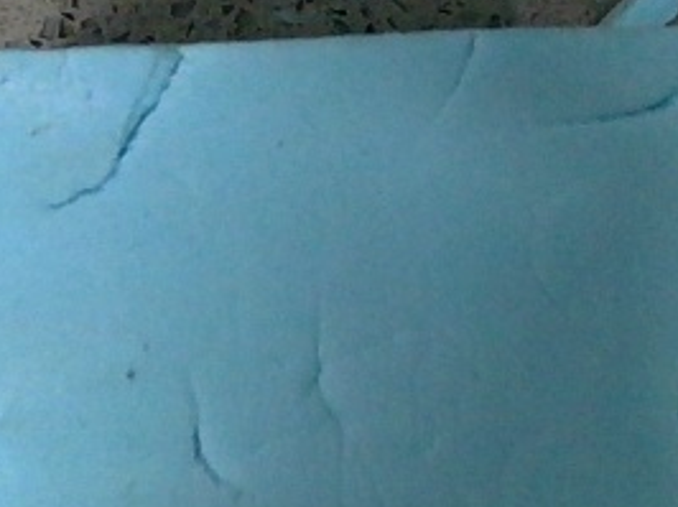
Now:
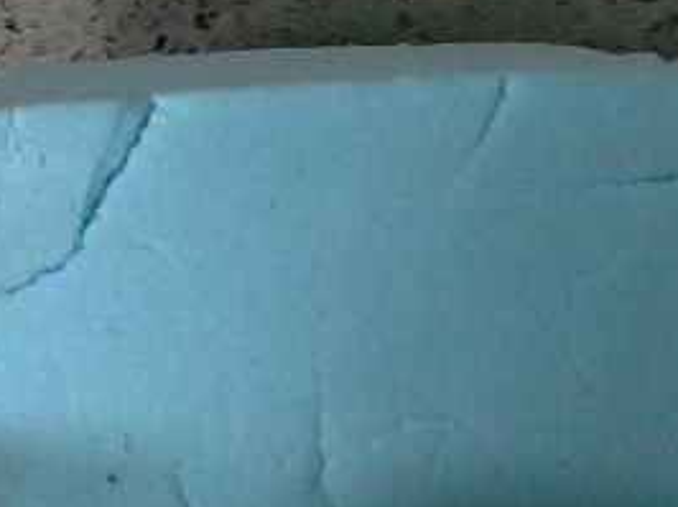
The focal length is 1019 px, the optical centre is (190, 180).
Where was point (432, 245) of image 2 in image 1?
moved
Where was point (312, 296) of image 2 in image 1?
moved
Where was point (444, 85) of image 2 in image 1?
moved
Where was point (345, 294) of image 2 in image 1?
moved
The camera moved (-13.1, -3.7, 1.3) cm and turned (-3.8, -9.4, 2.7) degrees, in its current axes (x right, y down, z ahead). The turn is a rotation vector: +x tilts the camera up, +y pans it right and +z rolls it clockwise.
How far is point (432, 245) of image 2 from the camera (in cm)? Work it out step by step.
In image 1: it moved, so can't triangulate
Depth by eye ≈ 5.7 cm
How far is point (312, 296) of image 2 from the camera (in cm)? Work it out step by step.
In image 1: it moved, so can't triangulate
Depth by eye ≈ 5.8 cm
